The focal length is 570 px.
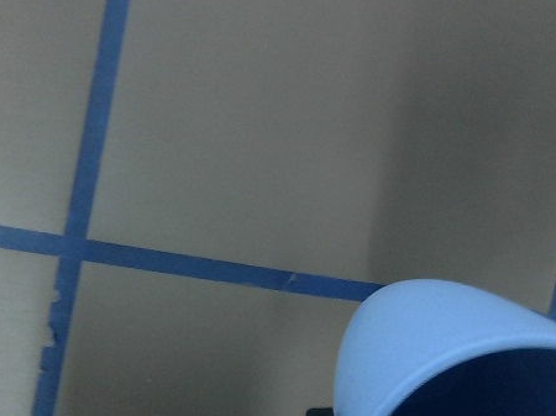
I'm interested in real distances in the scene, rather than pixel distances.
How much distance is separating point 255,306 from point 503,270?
0.412 ft

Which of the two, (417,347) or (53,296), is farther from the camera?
(53,296)

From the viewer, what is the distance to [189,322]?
0.268m

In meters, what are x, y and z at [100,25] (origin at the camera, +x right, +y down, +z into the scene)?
(-0.077, -0.079, 0.257)

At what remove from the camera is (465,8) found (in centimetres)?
27.4

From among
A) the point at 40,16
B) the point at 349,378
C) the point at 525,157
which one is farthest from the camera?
the point at 525,157

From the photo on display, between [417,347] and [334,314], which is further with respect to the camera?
[334,314]

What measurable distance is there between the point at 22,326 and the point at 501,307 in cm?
20.6

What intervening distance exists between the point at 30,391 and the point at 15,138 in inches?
4.51

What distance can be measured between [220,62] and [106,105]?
0.054 meters

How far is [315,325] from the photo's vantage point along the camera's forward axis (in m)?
0.274

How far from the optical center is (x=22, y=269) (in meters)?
0.258

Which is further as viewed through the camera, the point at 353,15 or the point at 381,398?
the point at 353,15

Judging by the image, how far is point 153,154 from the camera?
26.2cm

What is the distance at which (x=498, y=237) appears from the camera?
0.926ft

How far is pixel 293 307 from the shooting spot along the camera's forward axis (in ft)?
0.894

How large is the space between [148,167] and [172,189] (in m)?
0.014

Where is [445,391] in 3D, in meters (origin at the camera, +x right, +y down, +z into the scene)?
(0.068, 0.075, 0.227)

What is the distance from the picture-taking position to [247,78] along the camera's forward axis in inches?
10.41

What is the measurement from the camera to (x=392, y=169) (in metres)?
0.274

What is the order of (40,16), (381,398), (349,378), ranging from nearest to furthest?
(381,398)
(349,378)
(40,16)

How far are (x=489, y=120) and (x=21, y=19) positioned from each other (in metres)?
0.217

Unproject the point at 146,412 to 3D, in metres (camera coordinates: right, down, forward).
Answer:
(-0.062, 0.097, 0.267)
